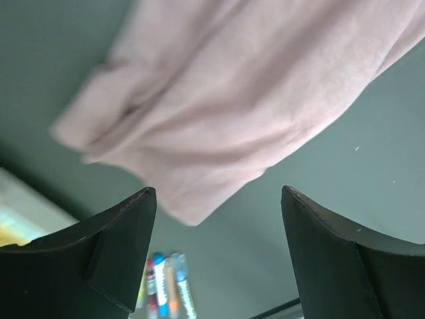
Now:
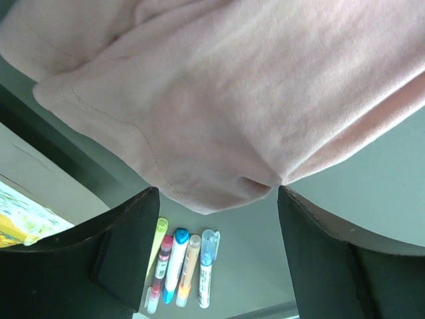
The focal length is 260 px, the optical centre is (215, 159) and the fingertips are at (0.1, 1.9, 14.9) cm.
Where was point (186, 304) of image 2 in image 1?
[177, 316]
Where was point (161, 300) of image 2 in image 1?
[158, 314]
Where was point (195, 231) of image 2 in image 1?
[168, 255]
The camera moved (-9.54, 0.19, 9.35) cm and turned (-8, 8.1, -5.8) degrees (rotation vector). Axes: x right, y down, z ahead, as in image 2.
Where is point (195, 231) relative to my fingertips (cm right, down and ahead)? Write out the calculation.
Match in image 1: (168, 255)
Lens distortion: small
Without the rotation = (168, 255) rotated by (8, -8.1, 5.8) degrees = (124, 211)
Shift in x = 124 − 195 = -71 px
Pixels from centre = 124 − 215 = -91 px
Depth = (focal length × move right − pixels from centre × move ahead) ÷ shift = (260 × (-9.54) − (-91) × 9.35) ÷ (-71) = (-2480.4 − (-850.85)) ÷ (-71) = -1629.55 ÷ (-71) = 23.0 cm
Right of the camera = (x − centre x) × depth ÷ focal length = (195 − 215) × 23.0 ÷ 260 = -1.8 cm
Down from the camera = (y − centre y) × depth ÷ focal length = (231 − 159) × 23.0 ÷ 260 = 6.4 cm
From the fingertips = (right, down, depth) − fingertips = (-1.8, 6.4, 23.0) − (0.1, 1.9, 14.9) = (-1.9, 4.5, 8.1) cm
If I closed now, would that point be between the fingertips? no
